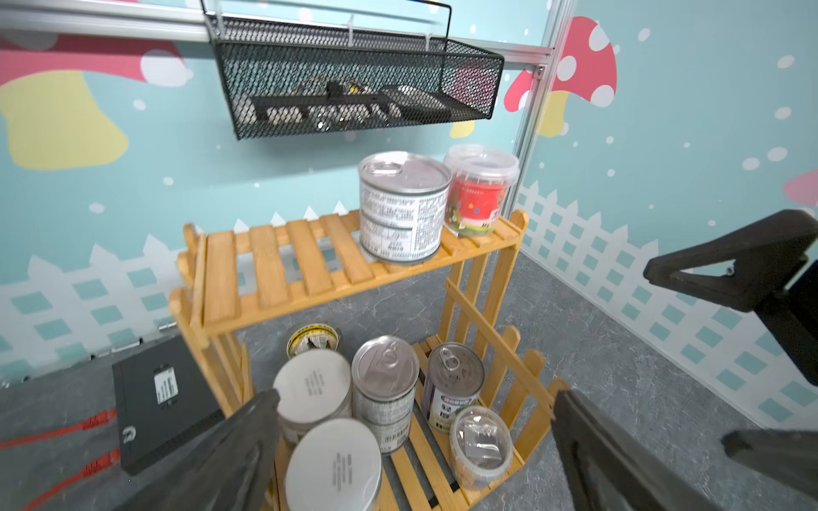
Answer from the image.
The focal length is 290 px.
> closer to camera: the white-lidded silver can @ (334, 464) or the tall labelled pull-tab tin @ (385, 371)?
The white-lidded silver can
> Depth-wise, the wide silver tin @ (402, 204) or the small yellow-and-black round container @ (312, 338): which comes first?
The wide silver tin
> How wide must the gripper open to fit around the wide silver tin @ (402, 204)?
7 cm
